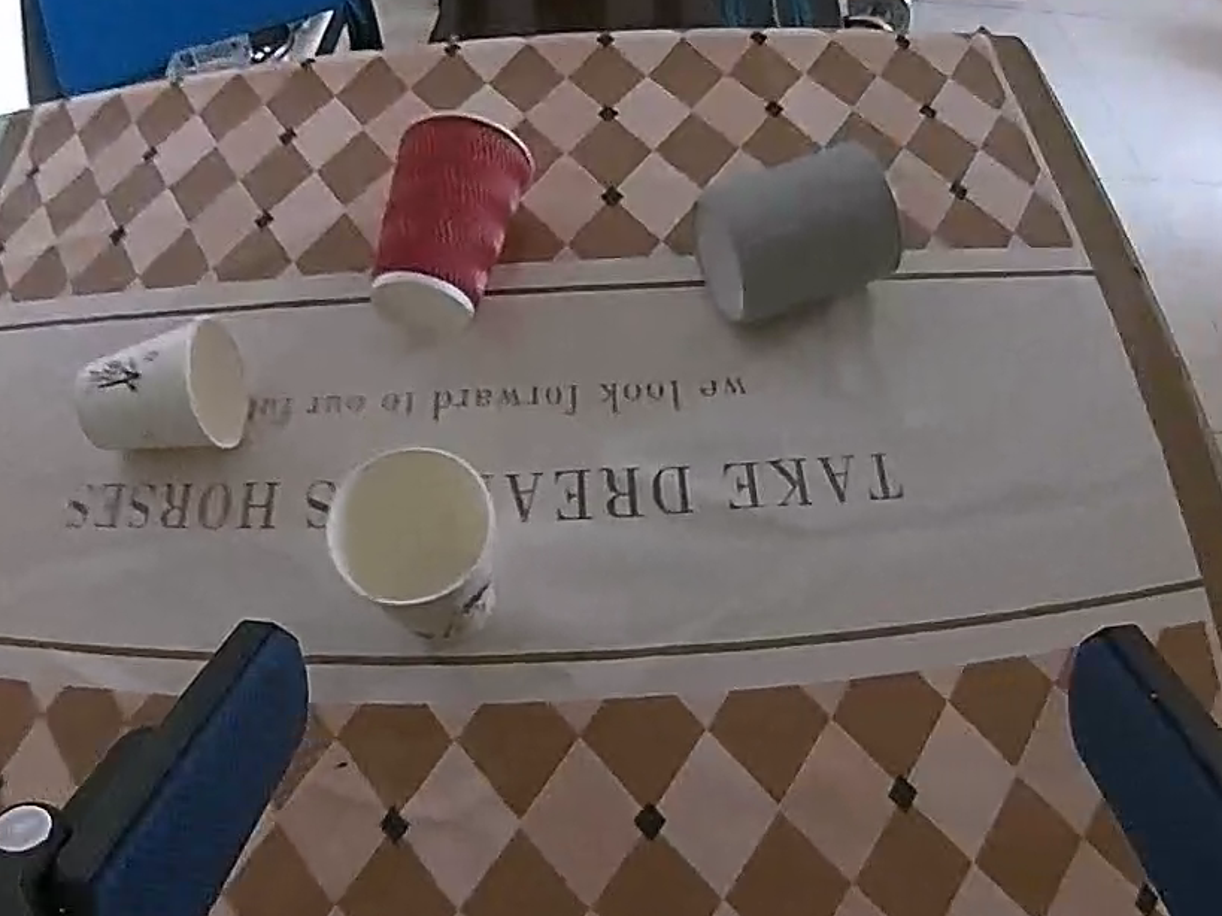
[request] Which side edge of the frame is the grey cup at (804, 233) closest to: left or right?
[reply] right
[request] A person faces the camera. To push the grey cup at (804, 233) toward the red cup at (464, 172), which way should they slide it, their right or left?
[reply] right
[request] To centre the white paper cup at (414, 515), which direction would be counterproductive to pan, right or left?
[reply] right
